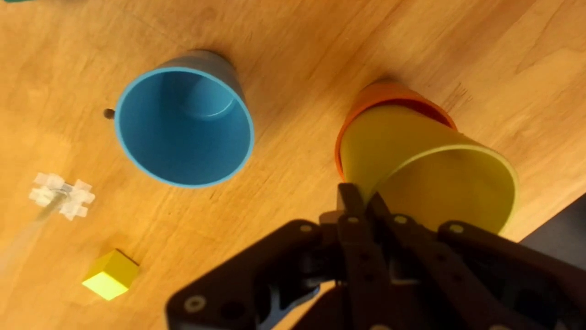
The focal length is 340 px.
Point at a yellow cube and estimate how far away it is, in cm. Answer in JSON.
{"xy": [112, 273], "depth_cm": 33.2}
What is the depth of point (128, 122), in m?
0.196
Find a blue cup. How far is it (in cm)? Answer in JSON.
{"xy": [181, 118], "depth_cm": 26.5}
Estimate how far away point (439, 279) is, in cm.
8.8
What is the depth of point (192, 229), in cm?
34.3
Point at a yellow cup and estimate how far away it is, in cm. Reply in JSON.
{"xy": [442, 180], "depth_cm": 20.3}
